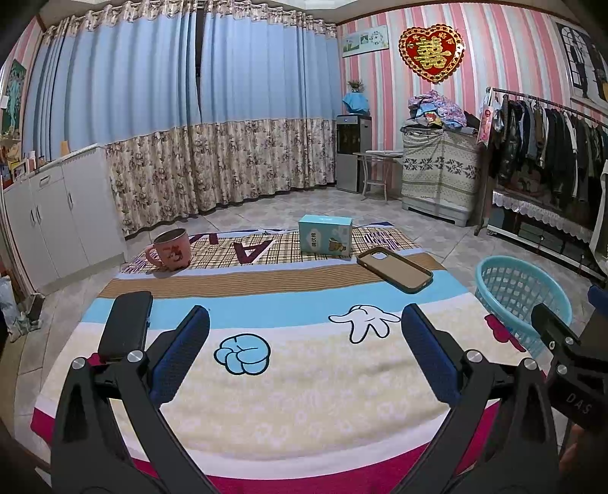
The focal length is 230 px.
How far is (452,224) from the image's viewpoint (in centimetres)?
191.5

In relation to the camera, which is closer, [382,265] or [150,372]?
[150,372]

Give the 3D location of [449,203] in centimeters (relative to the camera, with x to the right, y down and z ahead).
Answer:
(137.1, -35.9, 188.5)

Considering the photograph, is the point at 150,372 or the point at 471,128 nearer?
the point at 150,372

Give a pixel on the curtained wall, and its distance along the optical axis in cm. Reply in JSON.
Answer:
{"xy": [189, 113], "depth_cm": 187.6}

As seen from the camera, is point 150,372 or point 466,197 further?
point 466,197

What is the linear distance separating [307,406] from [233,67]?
2.816 m

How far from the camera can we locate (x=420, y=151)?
1.949 metres

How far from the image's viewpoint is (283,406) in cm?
19.6

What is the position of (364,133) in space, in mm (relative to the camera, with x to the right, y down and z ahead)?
(784, -1393, 2713)

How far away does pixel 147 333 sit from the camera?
279 mm

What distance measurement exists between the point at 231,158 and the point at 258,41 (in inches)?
59.08

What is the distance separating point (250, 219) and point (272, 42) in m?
2.196

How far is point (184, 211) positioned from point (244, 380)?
7.703ft

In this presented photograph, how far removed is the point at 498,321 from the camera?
0.261 m

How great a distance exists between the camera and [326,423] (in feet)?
0.573

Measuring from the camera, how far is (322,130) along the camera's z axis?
2897 millimetres

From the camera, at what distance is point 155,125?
171.5 centimetres
